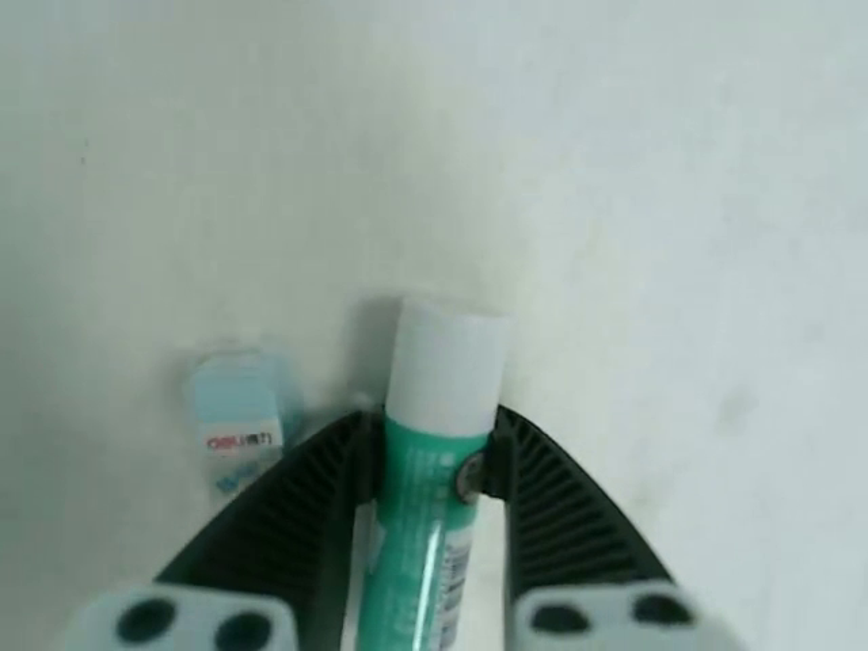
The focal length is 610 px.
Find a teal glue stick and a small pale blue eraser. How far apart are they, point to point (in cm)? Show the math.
Teal glue stick: pixel (438, 407), depth ≈ 12.0 cm
Small pale blue eraser: pixel (240, 418), depth ≈ 13.0 cm
Difference across the image ≈ 4.2 cm
Depth difference = 13.0 - 12.0 = 1.0 cm
Distance = sqrt(difference across the image^2 + depth difference^2) = sqrt(4.2^2 + 1.0^2) = 4.3 cm
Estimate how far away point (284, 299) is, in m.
0.133
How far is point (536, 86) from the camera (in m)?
0.126
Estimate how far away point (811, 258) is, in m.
0.135
